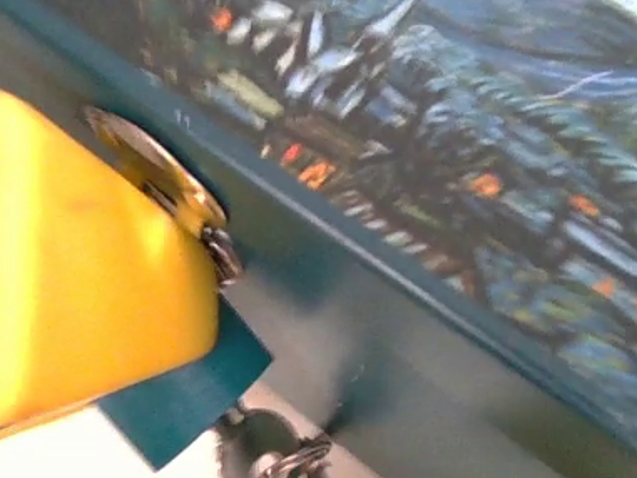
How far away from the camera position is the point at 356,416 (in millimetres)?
124

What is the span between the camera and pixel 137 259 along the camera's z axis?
7.9 cm

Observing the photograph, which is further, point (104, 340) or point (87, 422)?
point (87, 422)

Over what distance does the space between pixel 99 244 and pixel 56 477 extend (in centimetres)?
10.6

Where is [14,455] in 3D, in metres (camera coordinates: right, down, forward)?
(-0.076, 0.054, 0.155)

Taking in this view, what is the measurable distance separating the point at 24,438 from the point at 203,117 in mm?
116

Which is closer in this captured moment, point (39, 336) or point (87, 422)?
point (39, 336)

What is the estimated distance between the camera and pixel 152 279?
0.080 m

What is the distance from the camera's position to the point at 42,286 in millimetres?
64

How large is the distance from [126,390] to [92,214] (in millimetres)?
28

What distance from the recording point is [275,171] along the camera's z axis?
0.078 m

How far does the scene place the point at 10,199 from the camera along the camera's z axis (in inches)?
2.51

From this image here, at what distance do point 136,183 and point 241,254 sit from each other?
18mm

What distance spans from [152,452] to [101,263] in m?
0.031

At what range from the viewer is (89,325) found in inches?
2.71

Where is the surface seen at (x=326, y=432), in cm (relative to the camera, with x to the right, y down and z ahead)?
(0.2, 4.5, 15.2)

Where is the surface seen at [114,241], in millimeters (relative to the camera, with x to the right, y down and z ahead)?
(-24, 0, 75)

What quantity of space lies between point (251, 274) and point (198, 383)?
0.75 inches

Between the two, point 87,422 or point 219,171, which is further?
point 87,422

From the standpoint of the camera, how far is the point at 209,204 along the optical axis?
0.086 m

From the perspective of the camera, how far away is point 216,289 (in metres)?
0.095
